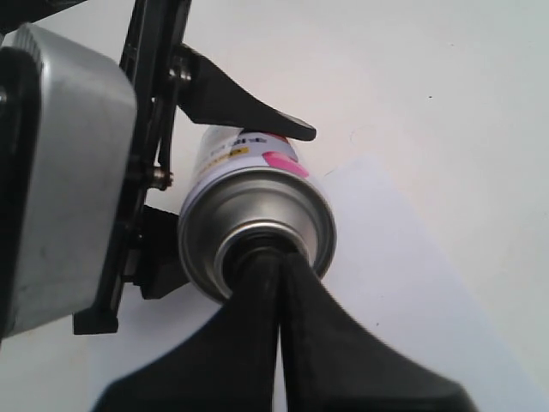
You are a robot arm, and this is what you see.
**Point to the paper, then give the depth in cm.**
column 386, row 258, 25.9 cm

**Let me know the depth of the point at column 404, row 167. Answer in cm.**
~30.1 cm

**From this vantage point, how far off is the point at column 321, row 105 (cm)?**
~37.1 cm

